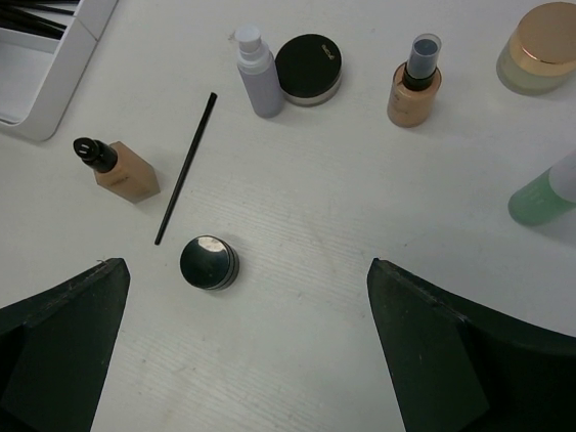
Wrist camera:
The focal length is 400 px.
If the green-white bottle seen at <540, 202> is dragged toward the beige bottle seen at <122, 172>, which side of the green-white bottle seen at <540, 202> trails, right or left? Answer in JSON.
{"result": "right"}
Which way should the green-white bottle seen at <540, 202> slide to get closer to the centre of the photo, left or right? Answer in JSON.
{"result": "left"}
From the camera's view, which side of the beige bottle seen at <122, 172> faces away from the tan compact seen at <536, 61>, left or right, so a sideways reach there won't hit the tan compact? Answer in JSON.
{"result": "left"}
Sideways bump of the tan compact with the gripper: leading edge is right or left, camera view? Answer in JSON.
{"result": "right"}
